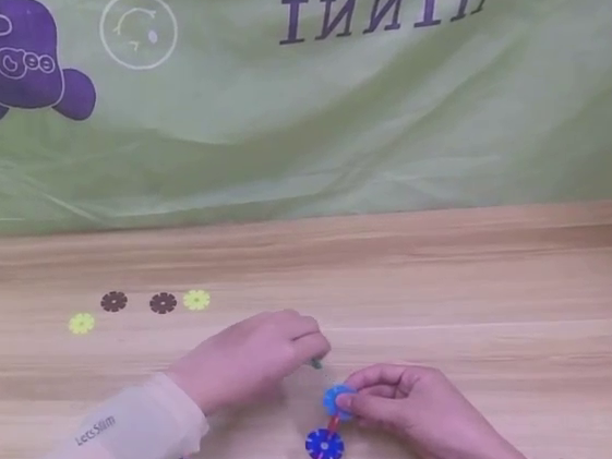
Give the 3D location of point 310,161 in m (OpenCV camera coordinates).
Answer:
(0.002, -0.088, 0.639)

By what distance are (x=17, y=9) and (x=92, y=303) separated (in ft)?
1.149

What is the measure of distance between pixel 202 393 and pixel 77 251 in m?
0.358

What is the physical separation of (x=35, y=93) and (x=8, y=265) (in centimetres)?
27.4

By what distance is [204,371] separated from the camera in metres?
0.396

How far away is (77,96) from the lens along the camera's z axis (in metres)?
0.485

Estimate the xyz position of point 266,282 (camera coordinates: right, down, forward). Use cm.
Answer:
(-4.5, 7.0, 62.3)

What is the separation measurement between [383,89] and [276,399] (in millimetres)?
368

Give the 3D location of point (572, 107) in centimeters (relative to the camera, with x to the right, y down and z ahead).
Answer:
(26.2, -13.4, 64.4)

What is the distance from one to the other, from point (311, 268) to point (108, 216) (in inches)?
10.68

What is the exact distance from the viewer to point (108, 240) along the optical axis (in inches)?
25.84

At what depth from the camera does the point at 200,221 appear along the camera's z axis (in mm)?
684

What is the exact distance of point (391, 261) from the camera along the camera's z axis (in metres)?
0.656

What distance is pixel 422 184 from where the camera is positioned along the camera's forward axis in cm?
70.0

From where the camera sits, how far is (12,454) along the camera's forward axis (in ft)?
1.462

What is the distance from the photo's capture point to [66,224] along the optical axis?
0.637 metres

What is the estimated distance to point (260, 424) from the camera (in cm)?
49.6

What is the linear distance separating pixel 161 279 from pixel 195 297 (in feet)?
0.177
